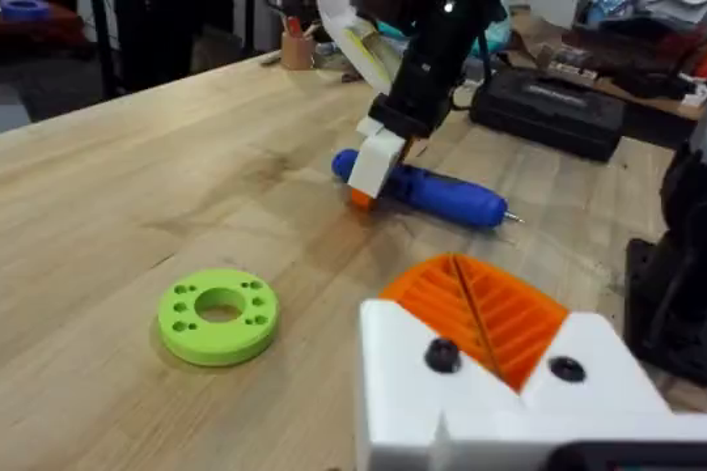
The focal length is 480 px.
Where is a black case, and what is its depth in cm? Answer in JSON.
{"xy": [534, 106], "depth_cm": 72.9}
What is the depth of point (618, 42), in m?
1.434
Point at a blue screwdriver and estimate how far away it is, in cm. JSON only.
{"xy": [444, 196], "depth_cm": 49.9}
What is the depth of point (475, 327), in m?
0.114
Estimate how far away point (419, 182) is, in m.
0.510
